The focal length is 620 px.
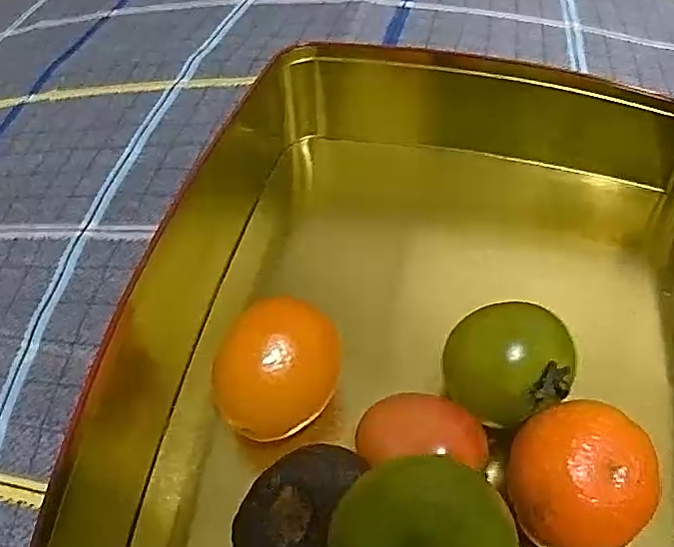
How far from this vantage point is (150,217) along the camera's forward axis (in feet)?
0.805

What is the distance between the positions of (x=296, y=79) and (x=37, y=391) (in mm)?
149

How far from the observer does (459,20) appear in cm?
34.9

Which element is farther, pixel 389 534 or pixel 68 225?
pixel 68 225

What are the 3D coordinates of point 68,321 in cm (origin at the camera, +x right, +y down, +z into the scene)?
(-10.0, 1.4, 21.3)

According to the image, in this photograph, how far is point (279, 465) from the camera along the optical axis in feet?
0.474

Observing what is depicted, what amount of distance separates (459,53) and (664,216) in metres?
0.107

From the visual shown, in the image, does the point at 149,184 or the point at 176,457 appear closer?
the point at 176,457

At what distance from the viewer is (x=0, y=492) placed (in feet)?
0.558

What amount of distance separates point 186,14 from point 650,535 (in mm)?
393

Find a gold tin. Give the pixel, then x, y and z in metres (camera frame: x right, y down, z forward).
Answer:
(263,156), at (-0.029, -0.045, 0.232)

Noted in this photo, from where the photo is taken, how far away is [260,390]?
156 mm

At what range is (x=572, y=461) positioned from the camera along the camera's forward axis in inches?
5.17

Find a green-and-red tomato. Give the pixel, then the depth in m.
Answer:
(422, 542), 0.100 m

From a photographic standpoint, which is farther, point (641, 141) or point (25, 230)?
point (25, 230)

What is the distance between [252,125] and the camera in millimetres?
213

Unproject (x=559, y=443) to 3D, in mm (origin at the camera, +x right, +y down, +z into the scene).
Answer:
(53, 40, 135)

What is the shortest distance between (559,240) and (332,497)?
0.139 m

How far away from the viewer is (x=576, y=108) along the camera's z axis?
22.3 centimetres
